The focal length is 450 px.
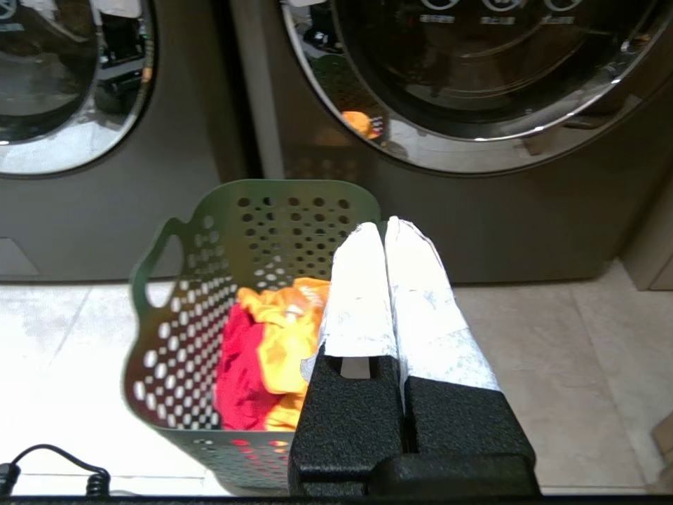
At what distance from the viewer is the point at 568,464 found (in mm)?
691

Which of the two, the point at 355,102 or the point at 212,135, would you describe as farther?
the point at 212,135

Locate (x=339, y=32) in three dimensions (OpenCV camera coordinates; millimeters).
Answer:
(5, -272, 568)

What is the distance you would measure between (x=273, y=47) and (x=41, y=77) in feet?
1.106

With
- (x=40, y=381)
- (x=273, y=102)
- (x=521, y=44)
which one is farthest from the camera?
(x=40, y=381)

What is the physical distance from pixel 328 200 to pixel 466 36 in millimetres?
295

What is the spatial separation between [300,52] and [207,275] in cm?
34.0

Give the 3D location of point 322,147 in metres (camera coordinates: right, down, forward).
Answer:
(-0.019, -0.162, 0.711)

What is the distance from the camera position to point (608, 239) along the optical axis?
2.673ft

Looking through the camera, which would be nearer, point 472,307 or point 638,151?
point 638,151

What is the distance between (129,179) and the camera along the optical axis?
0.775 m

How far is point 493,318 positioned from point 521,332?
56 millimetres

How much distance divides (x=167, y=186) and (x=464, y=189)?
0.497m

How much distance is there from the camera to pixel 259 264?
2.626ft

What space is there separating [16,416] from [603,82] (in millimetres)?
1041

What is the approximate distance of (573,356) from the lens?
31.85 inches

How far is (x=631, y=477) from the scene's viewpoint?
0.676 meters

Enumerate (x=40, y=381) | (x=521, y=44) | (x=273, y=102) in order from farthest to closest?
1. (x=40, y=381)
2. (x=273, y=102)
3. (x=521, y=44)

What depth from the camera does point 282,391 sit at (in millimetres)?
613

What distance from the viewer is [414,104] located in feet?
2.098

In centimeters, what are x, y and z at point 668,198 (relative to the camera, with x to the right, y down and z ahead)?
(58.5, -9.6, 78.7)

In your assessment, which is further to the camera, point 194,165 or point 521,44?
point 194,165

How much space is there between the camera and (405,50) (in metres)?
0.590
